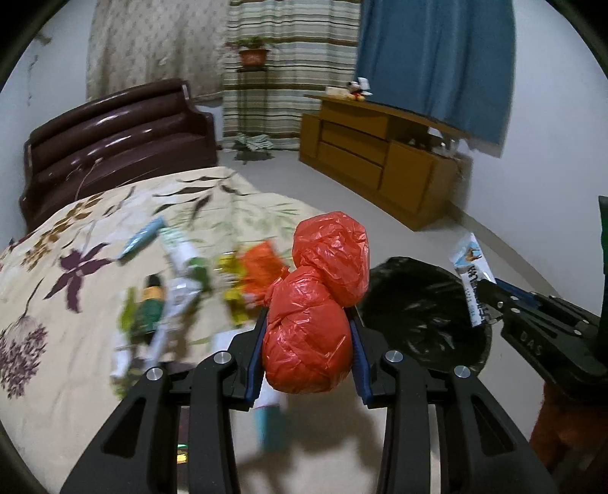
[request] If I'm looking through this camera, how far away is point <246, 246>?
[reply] 25.2cm.
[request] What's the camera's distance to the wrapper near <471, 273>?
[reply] 17.5cm.
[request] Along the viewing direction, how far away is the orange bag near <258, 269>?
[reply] 18.3cm.
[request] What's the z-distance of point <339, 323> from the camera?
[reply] 9.0cm.
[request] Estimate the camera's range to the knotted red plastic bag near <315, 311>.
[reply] 8.9cm.
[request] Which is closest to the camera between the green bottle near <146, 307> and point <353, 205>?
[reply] The green bottle near <146, 307>.
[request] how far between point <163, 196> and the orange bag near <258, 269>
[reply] 30.9cm.
